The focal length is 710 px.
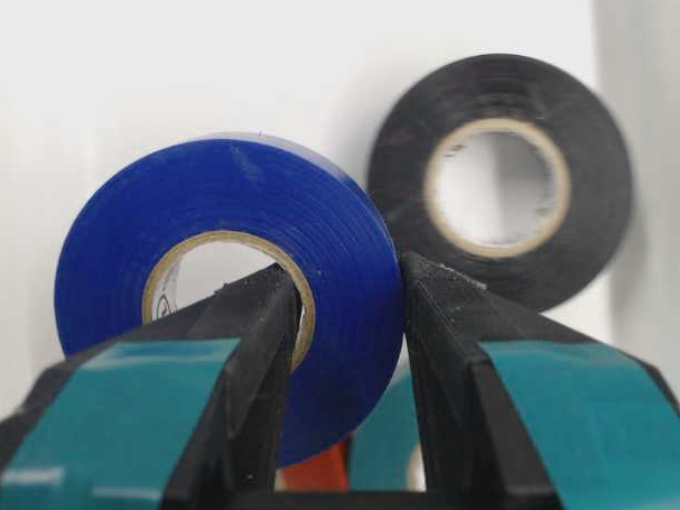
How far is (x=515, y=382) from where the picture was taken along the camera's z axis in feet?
0.274

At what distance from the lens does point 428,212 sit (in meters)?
0.192

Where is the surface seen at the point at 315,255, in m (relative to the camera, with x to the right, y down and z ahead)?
(-0.005, 0.000, 0.141)

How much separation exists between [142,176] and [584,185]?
0.367ft

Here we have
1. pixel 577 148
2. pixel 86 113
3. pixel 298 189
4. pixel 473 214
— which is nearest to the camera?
pixel 298 189

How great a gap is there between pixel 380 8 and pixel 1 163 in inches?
5.23

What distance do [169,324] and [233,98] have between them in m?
0.123

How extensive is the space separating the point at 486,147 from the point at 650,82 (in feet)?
0.155

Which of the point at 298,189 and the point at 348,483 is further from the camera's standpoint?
the point at 348,483

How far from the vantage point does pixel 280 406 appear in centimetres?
14.5

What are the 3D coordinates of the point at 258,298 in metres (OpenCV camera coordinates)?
(-0.015, 0.008, 0.127)

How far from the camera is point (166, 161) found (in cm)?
13.6

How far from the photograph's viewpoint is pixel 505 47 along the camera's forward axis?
0.204 meters

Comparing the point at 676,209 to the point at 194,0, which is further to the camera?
the point at 194,0

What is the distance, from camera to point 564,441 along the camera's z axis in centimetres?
7.1

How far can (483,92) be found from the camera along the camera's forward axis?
0.186 metres

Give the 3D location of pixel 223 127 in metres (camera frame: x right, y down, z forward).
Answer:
(-0.036, -0.040, 0.220)

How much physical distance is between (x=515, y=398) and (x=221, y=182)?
77 millimetres

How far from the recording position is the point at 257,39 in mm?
216

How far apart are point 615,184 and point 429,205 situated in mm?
48

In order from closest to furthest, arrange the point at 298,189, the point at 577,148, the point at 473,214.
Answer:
the point at 298,189, the point at 577,148, the point at 473,214

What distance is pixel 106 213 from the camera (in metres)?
0.138
